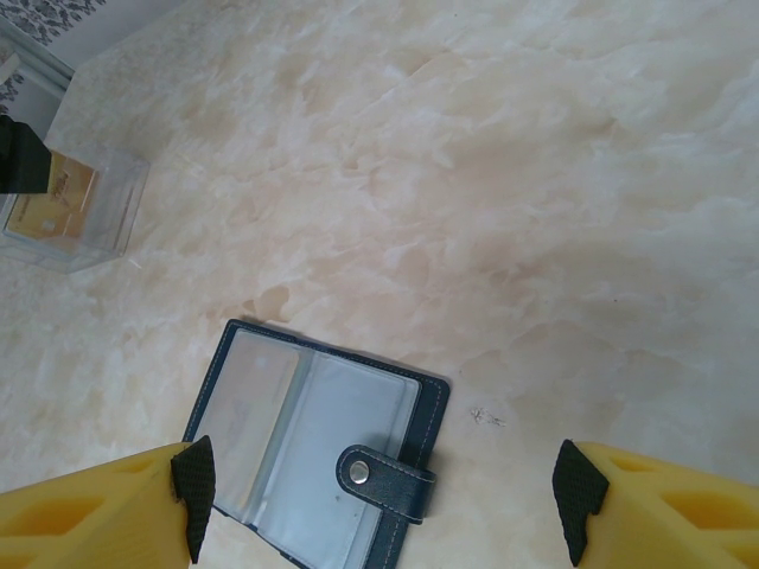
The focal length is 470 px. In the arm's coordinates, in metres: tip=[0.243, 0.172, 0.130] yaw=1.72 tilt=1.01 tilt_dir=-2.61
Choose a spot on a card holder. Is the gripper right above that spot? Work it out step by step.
Card holder: at (323, 432)
Spot straight below the gripper: (535, 490)
Offset right in the picture ≈ -0.100 m
Offset up in the picture ≈ 0.030 m
Picture right, in the arm's axes = (cos(yaw), sin(yaw)) = (cos(1.72), sin(1.72)) = (-0.149, 0.989)
Picture up, in the arm's axes = (-sin(yaw), cos(yaw)) = (-0.989, -0.149)
Move = offset right * picture right + offset up * picture up = -0.100 * (-0.149, 0.989) + 0.030 * (-0.989, -0.149) = (-0.015, -0.103) m
Target = tip + move = (0.243, 0.172) + (-0.015, -0.103) = (0.228, 0.069) m
Length of the move = sqrt((-0.015)^2 + (-0.103)^2) = 0.104 m
Lined up (within 0.02 m)? 0.104 >= 0.02, so no
